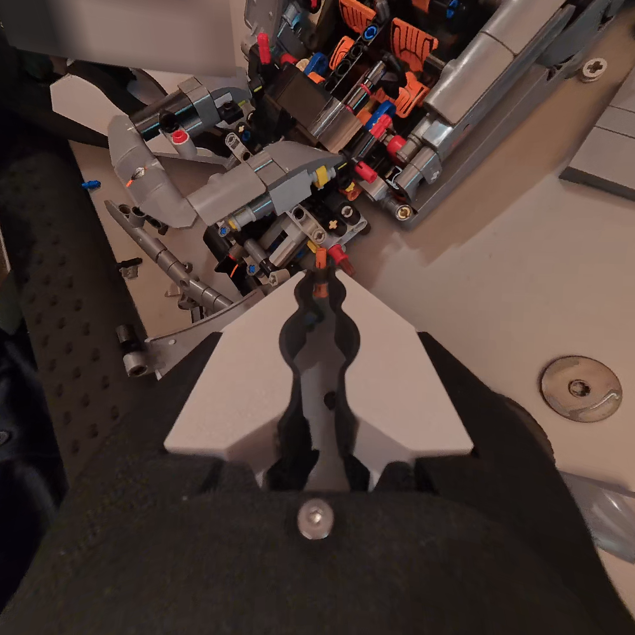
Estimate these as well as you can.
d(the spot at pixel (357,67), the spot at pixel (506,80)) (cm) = 5.8
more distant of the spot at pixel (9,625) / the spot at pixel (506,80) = spot at pixel (506,80)
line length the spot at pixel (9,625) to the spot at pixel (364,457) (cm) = 6.2
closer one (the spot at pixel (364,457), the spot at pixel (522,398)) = spot at pixel (364,457)
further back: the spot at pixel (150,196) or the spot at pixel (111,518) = spot at pixel (150,196)
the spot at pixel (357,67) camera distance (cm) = 12.4
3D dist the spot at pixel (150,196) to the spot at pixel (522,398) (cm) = 15.9
